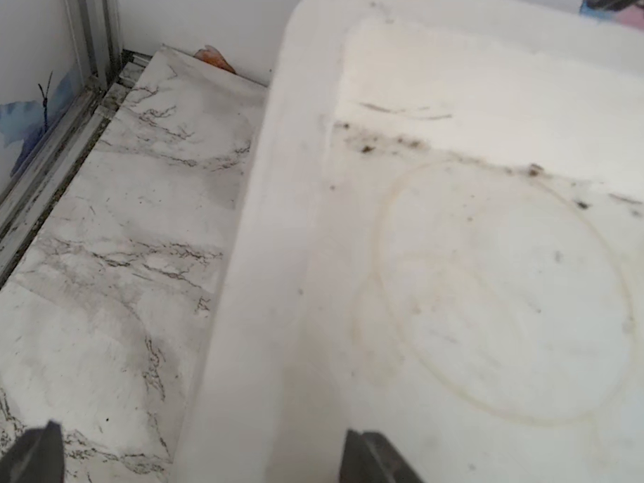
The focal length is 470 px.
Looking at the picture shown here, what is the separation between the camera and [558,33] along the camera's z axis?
119 millimetres

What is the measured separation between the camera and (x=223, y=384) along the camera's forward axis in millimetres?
79

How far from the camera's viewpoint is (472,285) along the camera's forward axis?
127 millimetres

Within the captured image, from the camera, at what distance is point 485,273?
0.13 m

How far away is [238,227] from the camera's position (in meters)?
0.09

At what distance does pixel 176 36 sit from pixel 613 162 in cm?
37.6

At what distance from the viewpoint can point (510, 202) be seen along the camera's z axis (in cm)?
14.0

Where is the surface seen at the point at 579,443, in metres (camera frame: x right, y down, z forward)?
(0.049, 0.037, 0.116)

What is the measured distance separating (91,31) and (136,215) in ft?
0.57

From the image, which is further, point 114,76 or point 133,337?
point 114,76

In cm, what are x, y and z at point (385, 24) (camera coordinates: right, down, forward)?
(1.4, -4.7, 11.3)

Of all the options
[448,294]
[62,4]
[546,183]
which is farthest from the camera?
[62,4]

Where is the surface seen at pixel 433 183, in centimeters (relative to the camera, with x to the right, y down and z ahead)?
(2.8, -1.5, 13.7)

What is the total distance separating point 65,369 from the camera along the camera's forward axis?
0.30m

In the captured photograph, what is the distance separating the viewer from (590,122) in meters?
0.13

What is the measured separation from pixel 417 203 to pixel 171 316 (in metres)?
0.25

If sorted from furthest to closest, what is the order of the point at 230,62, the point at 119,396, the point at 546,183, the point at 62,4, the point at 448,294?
the point at 230,62, the point at 62,4, the point at 119,396, the point at 546,183, the point at 448,294

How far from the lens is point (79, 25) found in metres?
0.37

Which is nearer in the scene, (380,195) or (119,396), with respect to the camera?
(380,195)

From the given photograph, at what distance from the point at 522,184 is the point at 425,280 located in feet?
0.14

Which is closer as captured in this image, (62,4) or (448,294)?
(448,294)

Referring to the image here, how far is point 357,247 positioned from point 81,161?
331mm

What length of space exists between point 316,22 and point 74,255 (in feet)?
0.97
